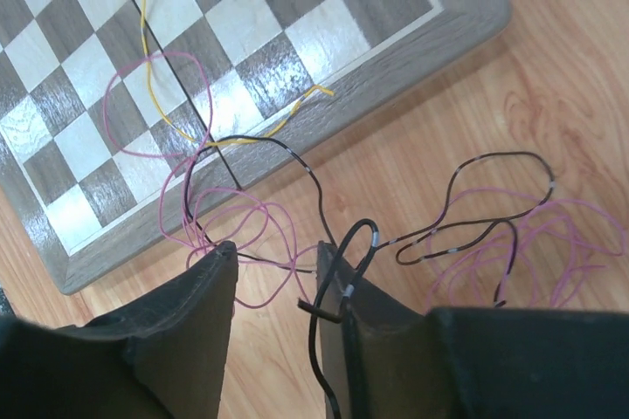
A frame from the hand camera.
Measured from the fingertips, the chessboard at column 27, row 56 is 19 centimetres away.
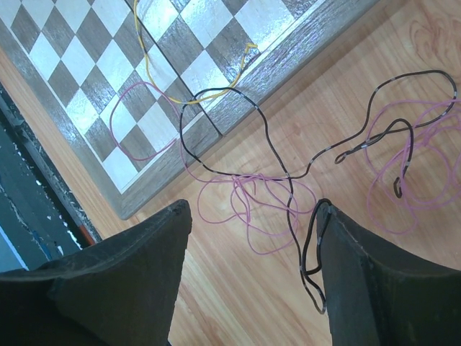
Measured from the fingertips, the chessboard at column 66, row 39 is 23 centimetres away.
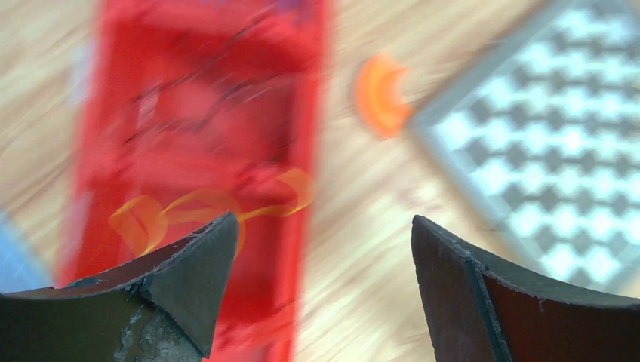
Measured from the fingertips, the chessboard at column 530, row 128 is 30 centimetres away.
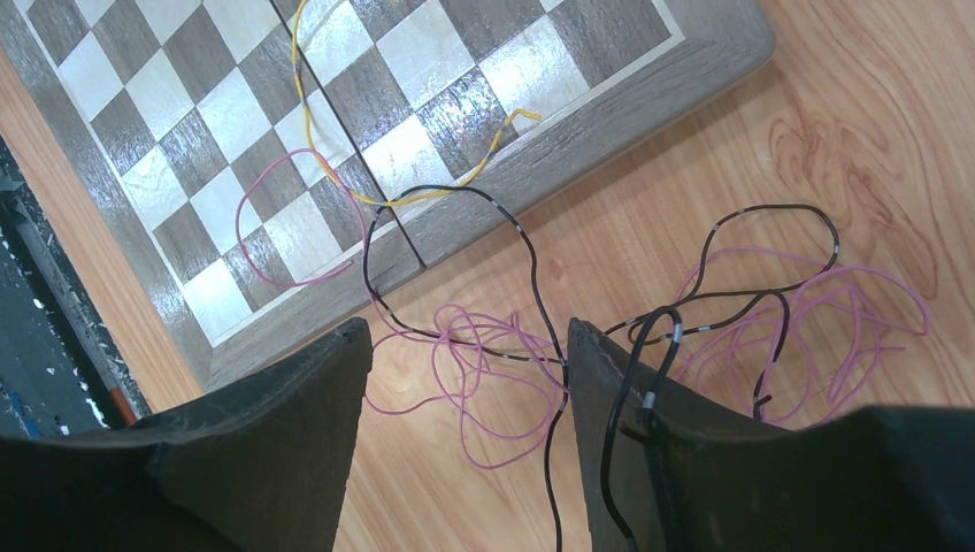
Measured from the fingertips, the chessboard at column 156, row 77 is 19 centimetres away.
